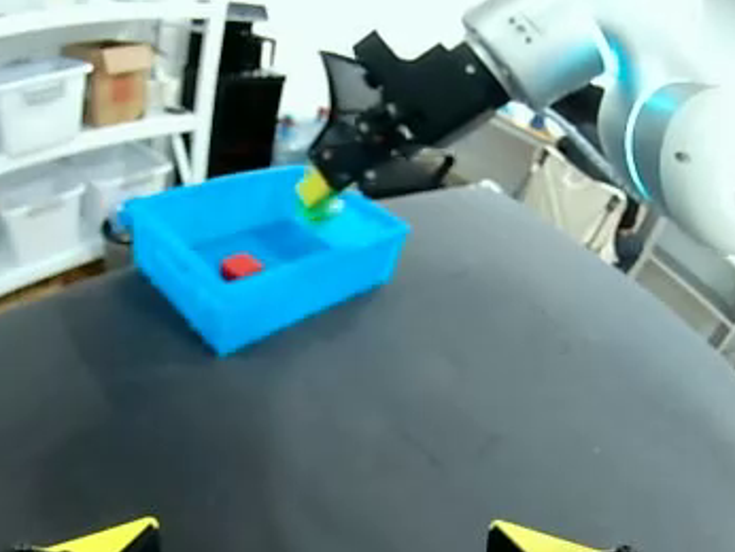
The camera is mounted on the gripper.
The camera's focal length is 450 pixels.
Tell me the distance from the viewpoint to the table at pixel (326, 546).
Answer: Roughly 23.3 cm from the viewpoint.
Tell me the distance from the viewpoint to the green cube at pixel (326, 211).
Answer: Roughly 37.3 cm from the viewpoint.
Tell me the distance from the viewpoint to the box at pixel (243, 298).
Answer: Roughly 32.3 cm from the viewpoint.
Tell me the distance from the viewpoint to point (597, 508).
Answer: Roughly 30.8 cm from the viewpoint.
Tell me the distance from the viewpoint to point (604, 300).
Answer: Roughly 65.1 cm from the viewpoint.
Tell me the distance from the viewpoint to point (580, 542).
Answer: Roughly 27.6 cm from the viewpoint.
